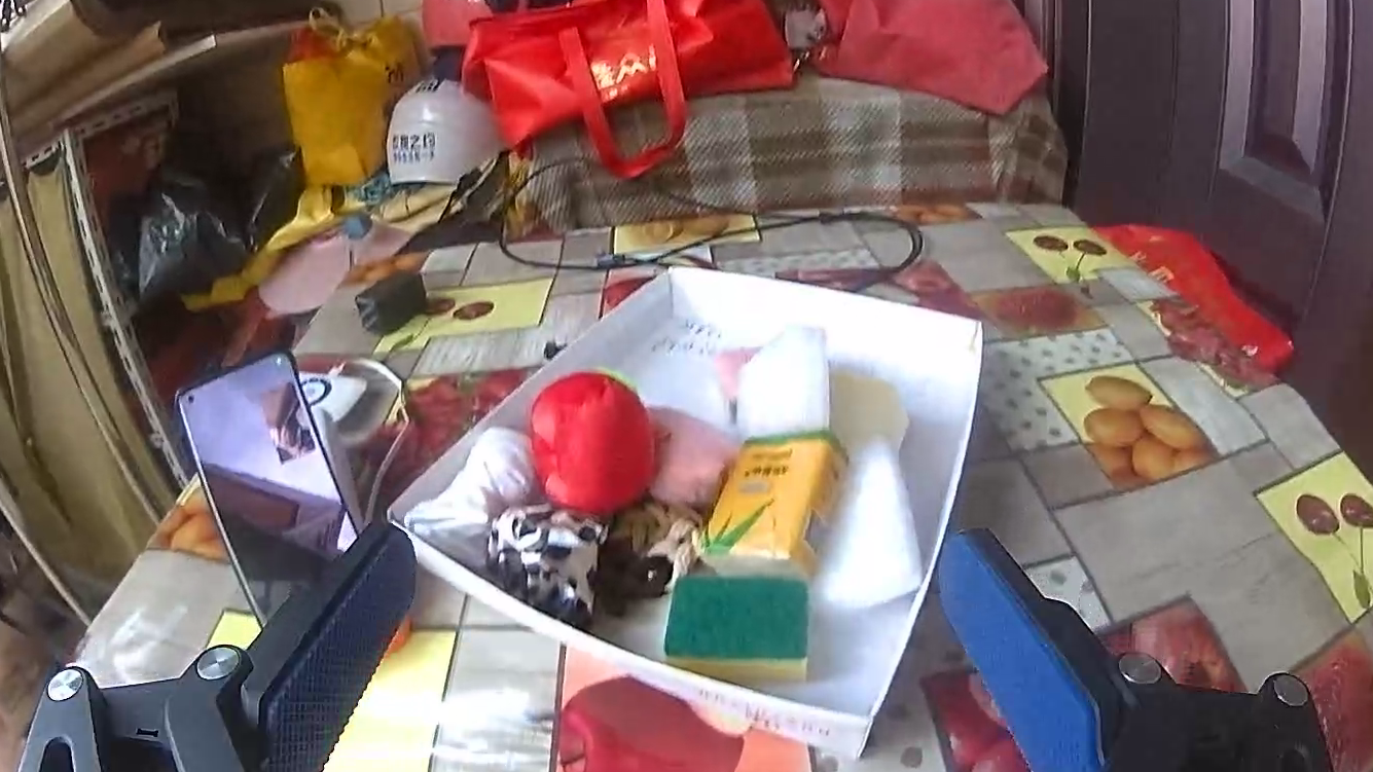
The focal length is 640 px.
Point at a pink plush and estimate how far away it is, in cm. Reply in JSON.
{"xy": [693, 451], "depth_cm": 30.1}
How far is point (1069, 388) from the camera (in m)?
0.383
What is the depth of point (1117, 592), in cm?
24.4
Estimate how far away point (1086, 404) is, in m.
0.367
